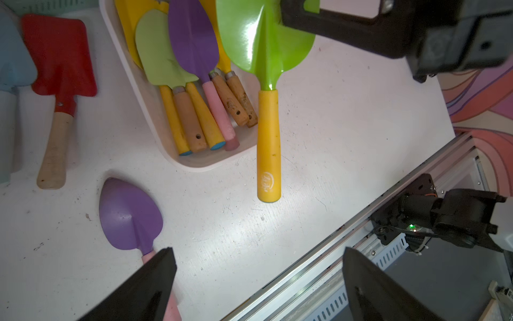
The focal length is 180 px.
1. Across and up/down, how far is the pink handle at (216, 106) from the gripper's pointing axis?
Left: 2.4 inches, up: 1.3 inches
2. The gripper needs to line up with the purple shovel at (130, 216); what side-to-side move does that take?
Left: 7.0 inches
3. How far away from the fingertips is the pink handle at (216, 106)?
About 8.6 inches
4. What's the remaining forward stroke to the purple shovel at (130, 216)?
About 5.0 inches
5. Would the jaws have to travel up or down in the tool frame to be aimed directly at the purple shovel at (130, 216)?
Down
